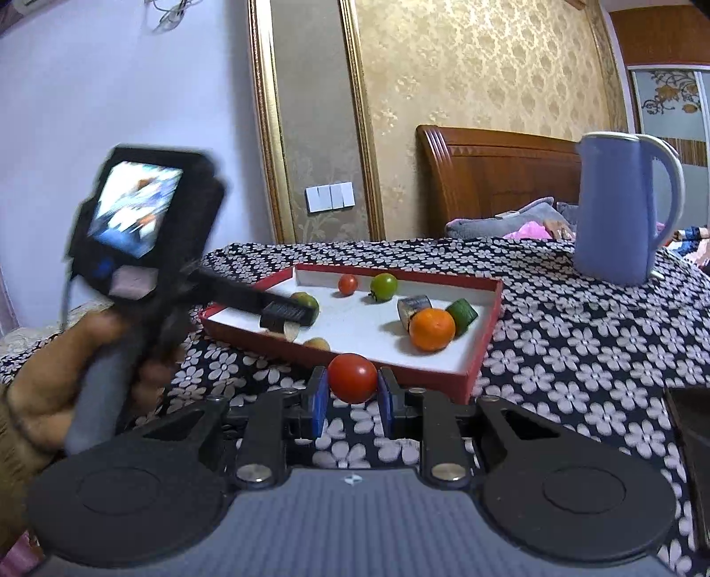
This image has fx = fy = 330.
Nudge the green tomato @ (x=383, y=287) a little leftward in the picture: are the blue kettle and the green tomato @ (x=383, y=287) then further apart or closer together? further apart
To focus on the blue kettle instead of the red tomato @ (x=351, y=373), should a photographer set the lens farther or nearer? farther
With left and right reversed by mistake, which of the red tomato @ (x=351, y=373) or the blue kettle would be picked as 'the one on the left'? the blue kettle
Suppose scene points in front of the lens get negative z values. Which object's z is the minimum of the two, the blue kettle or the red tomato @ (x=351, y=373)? the blue kettle
